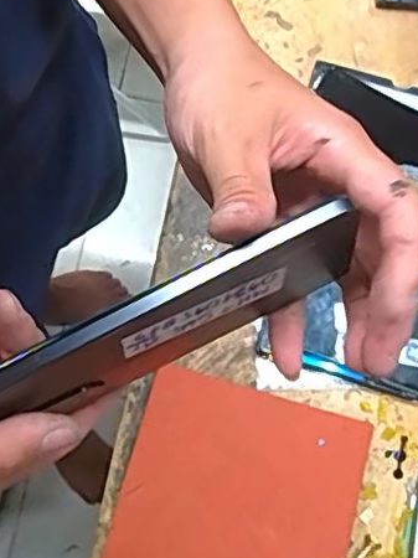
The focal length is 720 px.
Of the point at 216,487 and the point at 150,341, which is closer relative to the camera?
the point at 150,341

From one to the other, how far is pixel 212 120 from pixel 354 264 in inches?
3.59

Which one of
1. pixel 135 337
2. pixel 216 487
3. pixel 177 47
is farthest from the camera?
pixel 216 487

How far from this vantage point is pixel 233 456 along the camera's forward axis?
666 millimetres

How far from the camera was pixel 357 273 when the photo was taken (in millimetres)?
321

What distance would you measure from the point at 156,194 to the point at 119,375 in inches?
43.14

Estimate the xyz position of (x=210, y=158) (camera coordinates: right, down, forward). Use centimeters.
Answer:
(0.0, -4.8, 28.4)

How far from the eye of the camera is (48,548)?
1.288 m

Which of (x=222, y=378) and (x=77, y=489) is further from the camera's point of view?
(x=77, y=489)

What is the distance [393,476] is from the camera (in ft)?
2.211

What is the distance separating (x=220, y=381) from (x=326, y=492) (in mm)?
134

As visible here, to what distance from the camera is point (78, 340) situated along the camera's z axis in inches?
10.46

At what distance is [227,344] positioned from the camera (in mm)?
688

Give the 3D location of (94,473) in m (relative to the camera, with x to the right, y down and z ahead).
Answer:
(-0.205, 0.345, 1.303)

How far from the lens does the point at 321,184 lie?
0.299 meters

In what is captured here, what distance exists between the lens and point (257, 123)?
0.284m

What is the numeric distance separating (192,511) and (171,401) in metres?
0.097

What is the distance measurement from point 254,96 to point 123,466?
1.485 feet

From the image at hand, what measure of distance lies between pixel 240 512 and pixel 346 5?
52.1 cm

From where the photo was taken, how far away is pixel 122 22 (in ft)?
1.161

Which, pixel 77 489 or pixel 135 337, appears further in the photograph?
pixel 77 489

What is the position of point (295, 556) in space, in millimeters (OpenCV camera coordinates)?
(74, 239, 652)

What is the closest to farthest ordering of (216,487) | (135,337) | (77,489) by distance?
(135,337) < (216,487) < (77,489)
